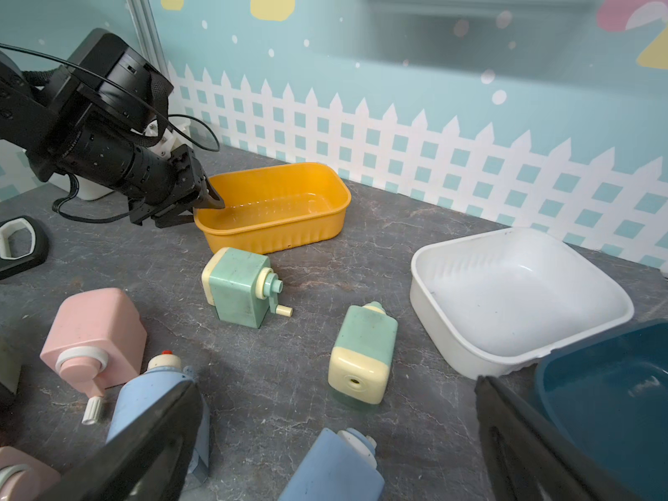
### Work out how far the surface at 558,392 is from the camera's viewpoint.
A: 31.5 centimeters
B: 51.7 centimeters
C: 11.7 centimeters
D: 19.2 centimeters
A

### The surface at 105,178 or the surface at 26,299: which one is farther away from the camera?
A: the surface at 26,299
B: the surface at 105,178
A

### Is the separation between the surface at 525,162 and the camera under 30 centimeters?
A: Yes
B: No
B

### Of the surface at 485,417 and the surface at 256,394, is the latter farther from the camera?
A: No
B: Yes
B

